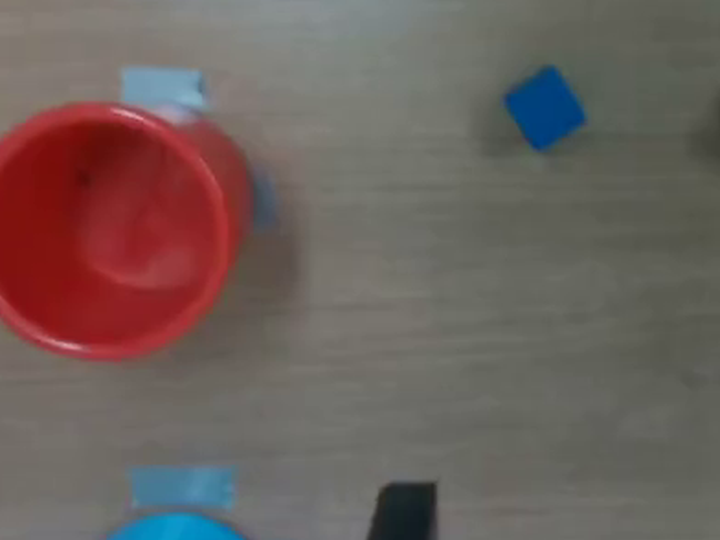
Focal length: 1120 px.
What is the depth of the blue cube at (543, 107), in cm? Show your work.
True size ≈ 2.7 cm
Edges: (526, 81), (563, 136)
Size in the image = √((563 − 526)² + (136 − 81)²) = 66 px
Depth = focal length × true size / size in the image = 1120 × 2.7 / 66 = 45.8 cm
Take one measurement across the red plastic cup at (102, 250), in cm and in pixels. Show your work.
True size ≈ 9.4 cm
Edges: (92, 359), (117, 104)
Size in the image = √((117 − 92)² + (359 − 104)²) = 256 px
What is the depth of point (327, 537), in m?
0.502
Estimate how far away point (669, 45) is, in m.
0.478
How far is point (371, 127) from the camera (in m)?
0.479
